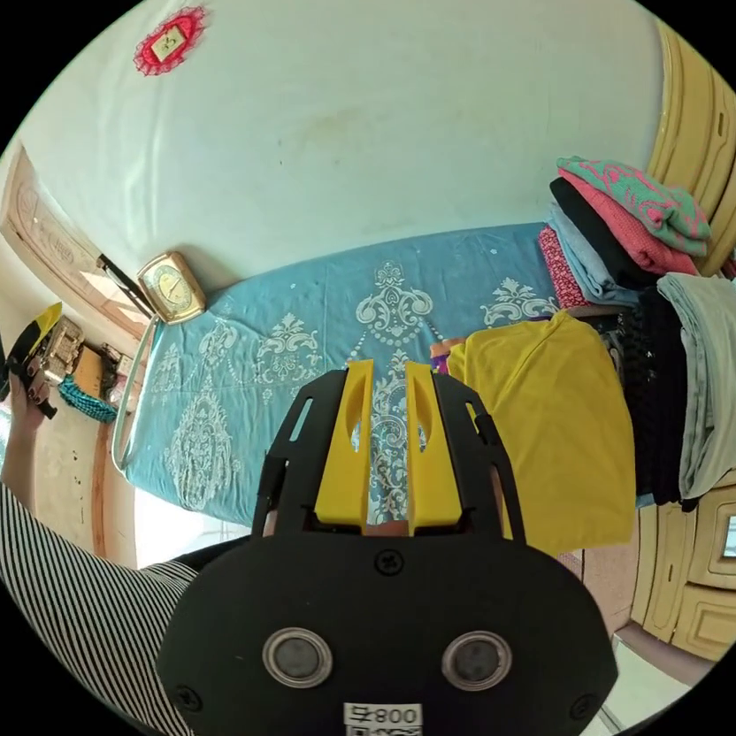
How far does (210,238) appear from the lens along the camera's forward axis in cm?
108.9

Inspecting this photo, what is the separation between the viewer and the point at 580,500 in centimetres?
29.2

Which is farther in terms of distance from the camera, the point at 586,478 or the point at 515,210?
the point at 515,210

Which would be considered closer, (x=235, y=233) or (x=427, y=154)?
(x=427, y=154)

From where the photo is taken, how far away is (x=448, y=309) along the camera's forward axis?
0.892m

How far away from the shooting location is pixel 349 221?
1.043m

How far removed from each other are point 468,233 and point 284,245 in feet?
2.974

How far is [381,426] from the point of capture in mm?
770

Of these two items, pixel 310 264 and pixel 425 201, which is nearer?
pixel 425 201

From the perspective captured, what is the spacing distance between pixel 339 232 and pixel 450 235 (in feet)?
1.733

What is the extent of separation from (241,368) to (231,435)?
1.001ft

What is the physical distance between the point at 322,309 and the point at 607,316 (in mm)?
1106

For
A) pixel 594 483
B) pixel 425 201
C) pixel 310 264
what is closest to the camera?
pixel 594 483

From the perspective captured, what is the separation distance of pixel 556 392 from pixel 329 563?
481 millimetres

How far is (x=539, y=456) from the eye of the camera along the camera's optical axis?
1.127 ft

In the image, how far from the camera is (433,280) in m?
0.958

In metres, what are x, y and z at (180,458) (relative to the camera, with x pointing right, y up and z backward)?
(-0.943, -0.441, -0.995)

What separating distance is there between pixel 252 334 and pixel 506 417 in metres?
1.111

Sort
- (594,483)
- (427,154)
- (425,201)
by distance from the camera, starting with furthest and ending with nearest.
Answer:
(425,201), (427,154), (594,483)

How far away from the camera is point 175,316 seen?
1.384 m

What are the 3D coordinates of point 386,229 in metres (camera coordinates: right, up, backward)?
(0.076, 0.654, -1.067)

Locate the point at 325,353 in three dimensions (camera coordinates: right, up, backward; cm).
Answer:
(-16.9, 5.7, -96.3)

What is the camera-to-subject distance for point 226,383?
106.7 centimetres
